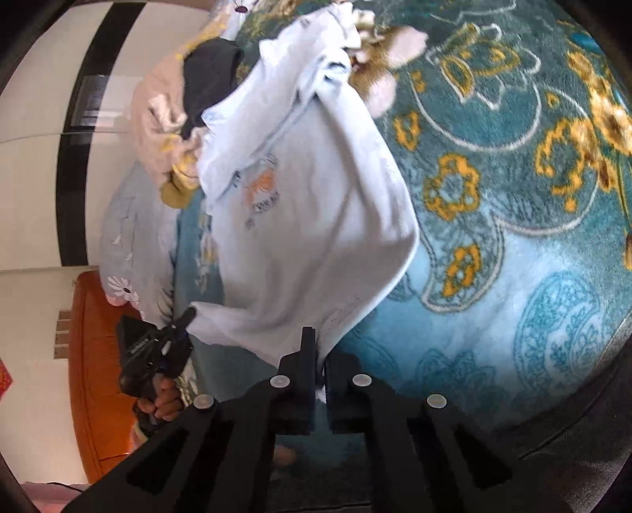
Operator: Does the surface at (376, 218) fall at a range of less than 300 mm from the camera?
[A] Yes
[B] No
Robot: A
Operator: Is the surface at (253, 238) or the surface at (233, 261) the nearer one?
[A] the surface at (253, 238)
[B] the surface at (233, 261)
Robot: A
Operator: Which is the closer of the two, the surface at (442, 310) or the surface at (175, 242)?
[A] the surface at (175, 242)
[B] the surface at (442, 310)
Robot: B
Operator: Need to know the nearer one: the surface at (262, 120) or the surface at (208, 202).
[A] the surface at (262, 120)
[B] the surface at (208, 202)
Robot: A
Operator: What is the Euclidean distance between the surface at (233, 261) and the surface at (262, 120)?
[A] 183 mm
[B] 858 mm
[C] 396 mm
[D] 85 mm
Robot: A
